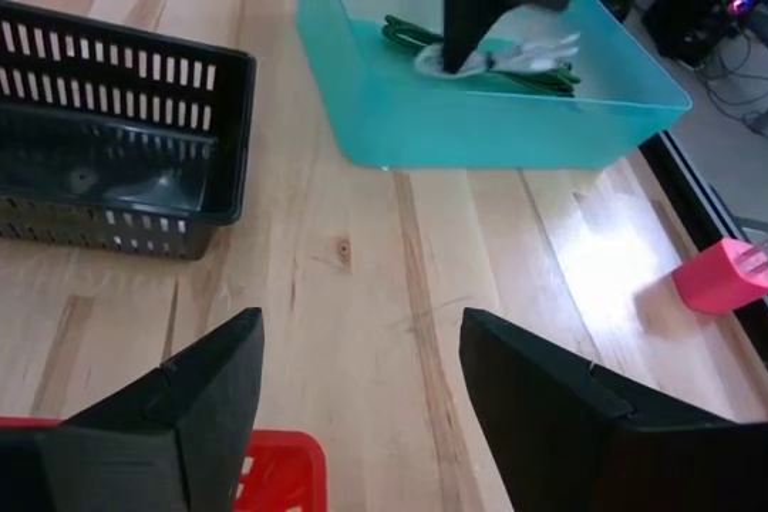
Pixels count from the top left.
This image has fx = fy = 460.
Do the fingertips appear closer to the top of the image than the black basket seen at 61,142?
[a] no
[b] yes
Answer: a
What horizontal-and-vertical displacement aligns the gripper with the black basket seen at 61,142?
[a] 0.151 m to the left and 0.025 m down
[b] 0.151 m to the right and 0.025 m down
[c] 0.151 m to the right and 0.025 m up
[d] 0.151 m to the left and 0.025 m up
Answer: d
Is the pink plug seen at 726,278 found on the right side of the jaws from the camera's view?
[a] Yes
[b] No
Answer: a
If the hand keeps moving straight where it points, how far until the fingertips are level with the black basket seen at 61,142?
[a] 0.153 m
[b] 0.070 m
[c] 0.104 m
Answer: a
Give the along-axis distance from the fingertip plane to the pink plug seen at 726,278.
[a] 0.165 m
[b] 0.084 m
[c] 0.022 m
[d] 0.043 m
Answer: a
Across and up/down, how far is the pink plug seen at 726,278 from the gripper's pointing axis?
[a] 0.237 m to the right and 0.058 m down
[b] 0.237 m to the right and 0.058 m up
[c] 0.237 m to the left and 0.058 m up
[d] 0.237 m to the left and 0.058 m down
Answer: a
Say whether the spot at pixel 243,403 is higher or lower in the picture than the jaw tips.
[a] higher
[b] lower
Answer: b
